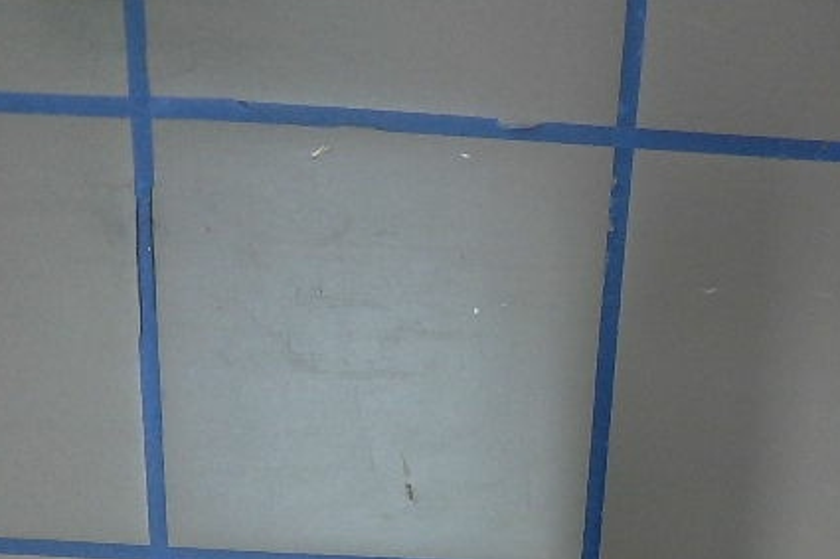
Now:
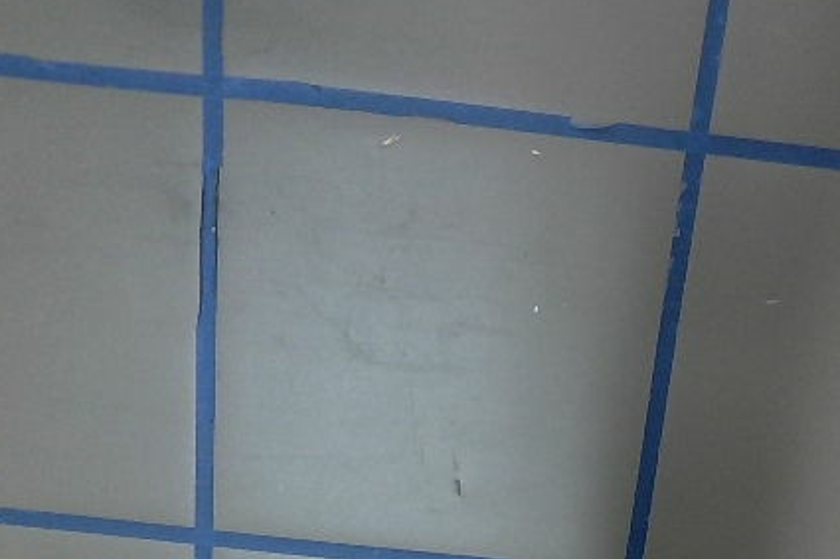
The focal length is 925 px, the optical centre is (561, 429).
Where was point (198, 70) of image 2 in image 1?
[124, 92]
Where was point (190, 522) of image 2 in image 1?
[145, 540]
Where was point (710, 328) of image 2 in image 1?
[650, 321]
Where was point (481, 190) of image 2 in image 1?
[413, 195]
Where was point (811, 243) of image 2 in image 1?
[745, 231]
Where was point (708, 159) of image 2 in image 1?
[637, 153]
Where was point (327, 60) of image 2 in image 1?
[251, 74]
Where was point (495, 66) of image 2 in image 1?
[418, 71]
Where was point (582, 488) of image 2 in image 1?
[533, 487]
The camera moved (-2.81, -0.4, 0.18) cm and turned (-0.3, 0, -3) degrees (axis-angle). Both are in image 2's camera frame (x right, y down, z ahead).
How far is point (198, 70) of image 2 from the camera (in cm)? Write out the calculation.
Same point in image 1: (124, 92)
Lens distortion: small
With the camera's turn undone = (124, 92) rotated by (0.3, 0, 3) degrees = (142, 64)
Disparity in x = 142 - 198 = -56 px
Pixels from centre = 142 - 561 = -419 px
Depth = (focal length · move right - pixels from centre · move ahead) / disparity = (925 · (-2.81) - (-419) · 0.18) / (-56) = (-2599.25 - (-75.42)) / (-56) = -2523.83 / (-56) = 45.1 cm
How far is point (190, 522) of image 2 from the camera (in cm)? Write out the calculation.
Same point in image 1: (145, 540)
Lens distortion: small
With the camera's turn undone = (145, 540) rotated by (0.3, 0, 3) degrees = (140, 513)
Disparity in x = 140 - 190 = -50 px
Pixels from centre = 140 - 561 = -421 px
Depth = (focal length · move right - pixels from centre · move ahead) / disparity = (925 · (-2.81) - (-421) · 0.18) / (-50) = (-2599.25 - (-75.78)) / (-50) = -2523.47 / (-50) = 50.5 cm
